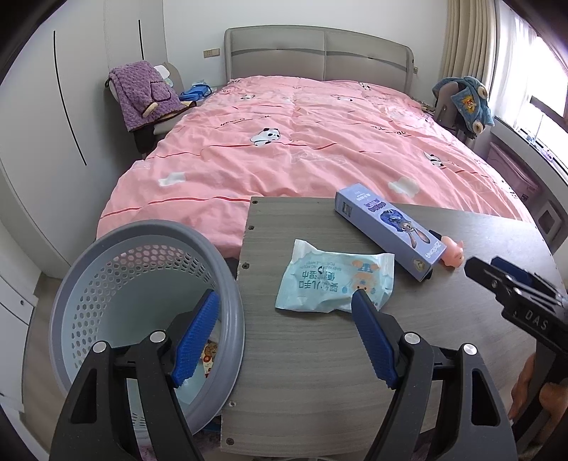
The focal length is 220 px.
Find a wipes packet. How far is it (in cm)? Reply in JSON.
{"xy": [320, 281], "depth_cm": 19.2}
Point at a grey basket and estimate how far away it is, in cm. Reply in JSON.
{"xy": [146, 272], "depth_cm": 29.0}
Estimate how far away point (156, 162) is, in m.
0.54
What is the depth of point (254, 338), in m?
0.19
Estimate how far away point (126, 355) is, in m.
0.06
